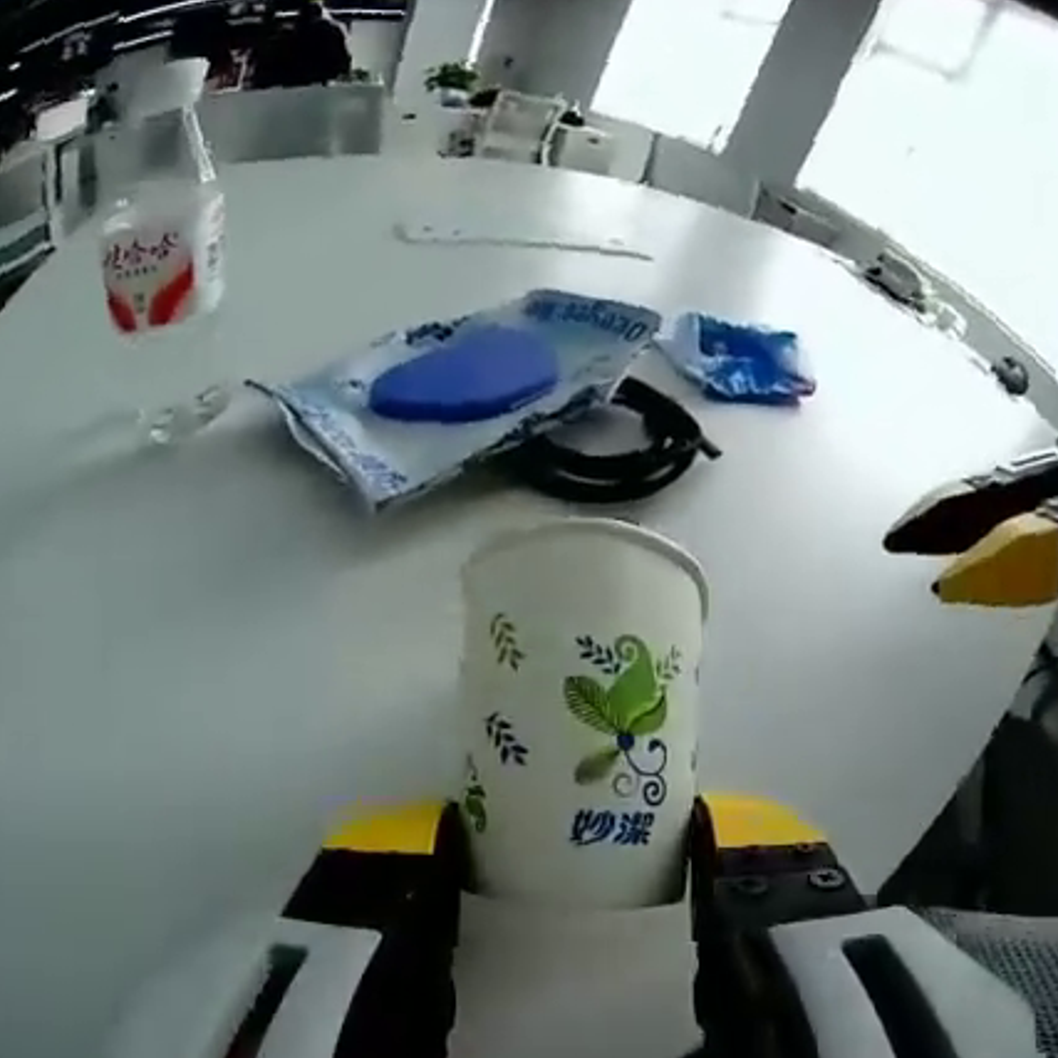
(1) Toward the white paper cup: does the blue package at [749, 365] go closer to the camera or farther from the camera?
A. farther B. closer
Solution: B
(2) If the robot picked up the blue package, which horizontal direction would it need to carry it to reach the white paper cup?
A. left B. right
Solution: A
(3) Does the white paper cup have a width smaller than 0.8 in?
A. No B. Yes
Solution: A
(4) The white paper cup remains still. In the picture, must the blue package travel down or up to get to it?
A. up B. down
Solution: B
